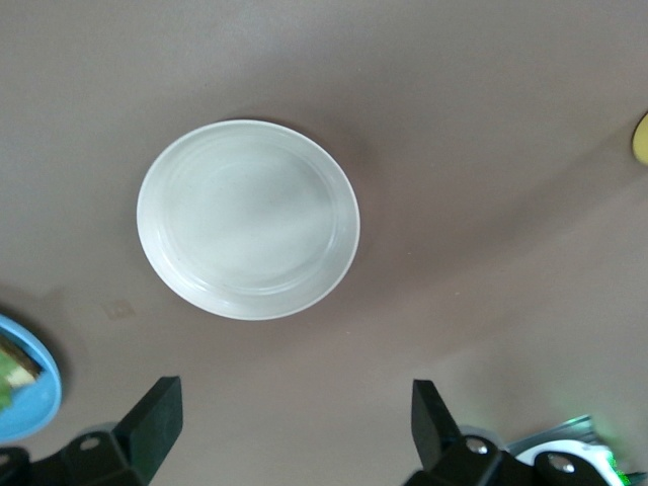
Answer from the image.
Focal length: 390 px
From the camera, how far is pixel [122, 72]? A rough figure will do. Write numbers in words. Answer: thirty-one centimetres
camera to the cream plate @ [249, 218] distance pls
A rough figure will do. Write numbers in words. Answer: thirty-seven centimetres
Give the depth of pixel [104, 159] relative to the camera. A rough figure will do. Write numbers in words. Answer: thirty-four centimetres
